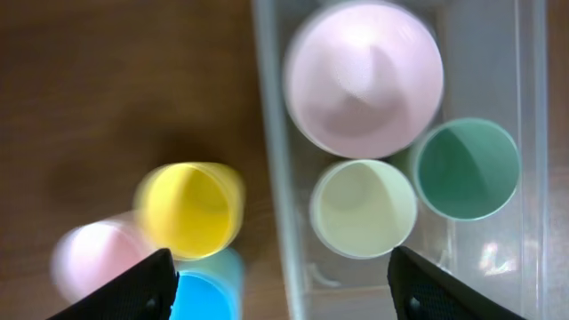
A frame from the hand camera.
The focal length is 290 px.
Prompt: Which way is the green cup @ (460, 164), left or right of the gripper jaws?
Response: Right.

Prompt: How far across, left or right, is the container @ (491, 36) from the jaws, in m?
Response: Right: 0.202 m.

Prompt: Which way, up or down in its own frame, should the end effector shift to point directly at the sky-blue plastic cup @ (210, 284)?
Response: Down.

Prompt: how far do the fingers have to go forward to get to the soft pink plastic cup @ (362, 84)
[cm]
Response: 20.4 cm.

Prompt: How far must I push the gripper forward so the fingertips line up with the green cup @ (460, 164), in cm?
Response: 14.8 cm.

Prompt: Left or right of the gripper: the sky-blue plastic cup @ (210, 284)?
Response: Left.

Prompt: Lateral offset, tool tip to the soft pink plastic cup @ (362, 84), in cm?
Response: Right: 7.2 cm.

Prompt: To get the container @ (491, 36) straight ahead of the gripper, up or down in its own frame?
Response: Up.

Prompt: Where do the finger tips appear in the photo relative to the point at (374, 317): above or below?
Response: Above.

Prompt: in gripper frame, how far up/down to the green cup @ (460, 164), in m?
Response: Down: 0.038 m.

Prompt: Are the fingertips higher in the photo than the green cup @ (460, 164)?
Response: No.

